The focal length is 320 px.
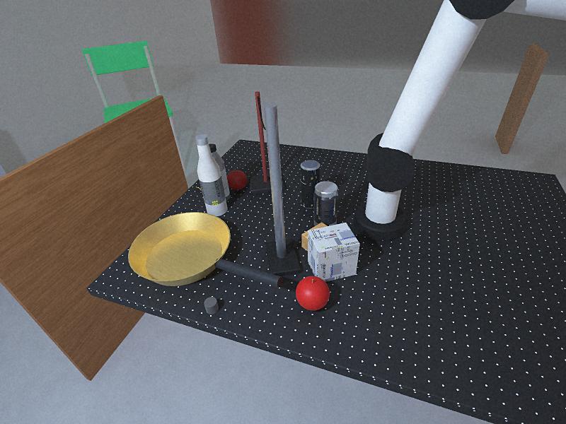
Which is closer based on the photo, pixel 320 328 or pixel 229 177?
pixel 320 328

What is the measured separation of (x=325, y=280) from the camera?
0.709 metres

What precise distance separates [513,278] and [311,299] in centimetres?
44.8

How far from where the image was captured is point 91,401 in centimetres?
117.3

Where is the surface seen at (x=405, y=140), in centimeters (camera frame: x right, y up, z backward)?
(25.3, 14.7, -66.6)

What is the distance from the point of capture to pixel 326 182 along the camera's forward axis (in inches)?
31.86

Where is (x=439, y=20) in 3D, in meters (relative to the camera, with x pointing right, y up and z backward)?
(0.267, 0.327, -0.550)

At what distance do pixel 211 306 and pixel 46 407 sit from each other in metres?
1.021

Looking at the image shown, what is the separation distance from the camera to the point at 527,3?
0.501 m

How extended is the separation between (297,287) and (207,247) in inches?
11.20

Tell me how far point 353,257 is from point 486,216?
0.439m

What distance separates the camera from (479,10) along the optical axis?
499 mm

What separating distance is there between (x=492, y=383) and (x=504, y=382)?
21 millimetres

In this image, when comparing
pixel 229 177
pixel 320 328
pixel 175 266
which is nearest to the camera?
pixel 320 328

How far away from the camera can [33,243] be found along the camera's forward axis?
941 mm

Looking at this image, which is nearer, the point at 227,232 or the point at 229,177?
the point at 227,232

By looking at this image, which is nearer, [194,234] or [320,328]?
[320,328]

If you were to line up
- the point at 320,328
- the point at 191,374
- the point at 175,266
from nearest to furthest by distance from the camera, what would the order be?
the point at 320,328, the point at 175,266, the point at 191,374

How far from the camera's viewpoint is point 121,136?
1175mm

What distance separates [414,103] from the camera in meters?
0.620

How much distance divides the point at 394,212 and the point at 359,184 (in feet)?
0.782

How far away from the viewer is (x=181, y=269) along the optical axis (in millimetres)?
760

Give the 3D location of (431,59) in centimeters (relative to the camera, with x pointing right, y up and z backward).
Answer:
(26.5, 27.1, -57.2)
